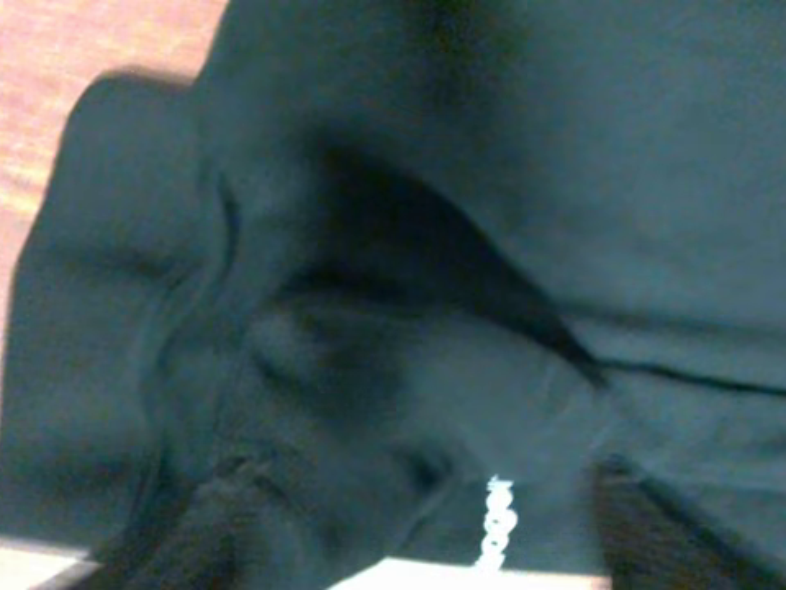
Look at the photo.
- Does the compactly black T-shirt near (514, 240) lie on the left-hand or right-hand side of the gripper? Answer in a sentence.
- Compared with the jaws, the compactly black T-shirt near (514, 240) is off to the right.
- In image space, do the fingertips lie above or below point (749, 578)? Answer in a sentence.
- In the image, the fingertips are above point (749, 578).
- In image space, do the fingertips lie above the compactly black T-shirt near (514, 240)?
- No.
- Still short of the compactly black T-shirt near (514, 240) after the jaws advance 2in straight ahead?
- yes
